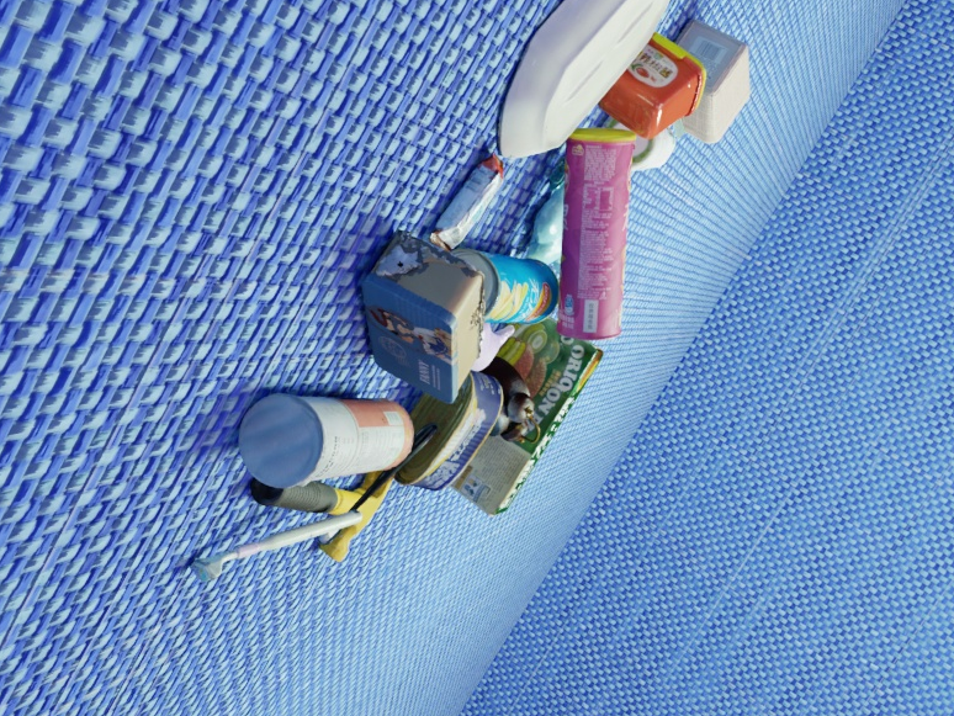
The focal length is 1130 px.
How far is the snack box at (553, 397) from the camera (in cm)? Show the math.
Edge pixels: (562, 336), (463, 497)
True size parallel to the image plane ≈ 22.8 cm
Apparent size = √((562 - 463)² + (497 - 336)²) = 189 px
Depth = focal length · true size / apparent size = 1130 · 22.8 / 189 = 136.3 cm
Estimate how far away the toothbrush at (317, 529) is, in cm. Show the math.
Edge pixels: (195, 571), (359, 522)
True size parallel to the image plane ≈ 15.1 cm
Apparent size = √((359 - 195)² + (571 - 522)²) = 171 px
Depth = focal length · true size / apparent size = 1130 · 15.1 / 171 = 99.8 cm
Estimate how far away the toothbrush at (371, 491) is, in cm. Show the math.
Edge pixels: (437, 428), (322, 545)
True size parallel to the image plane ≈ 16.2 cm
Apparent size = √((437 - 322)² + (545 - 428)²) = 164 px
Depth = focal length · true size / apparent size = 1130 · 16.2 / 164 = 111.6 cm
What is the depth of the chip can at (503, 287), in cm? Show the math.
Edge pixels: (453, 254), (554, 271)
True size parallel to the image plane ≈ 10.2 cm
Apparent size = √((554 - 453)² + (271 - 254)²) = 102 px
Depth = focal length · true size / apparent size = 1130 · 10.2 / 102 = 113.0 cm
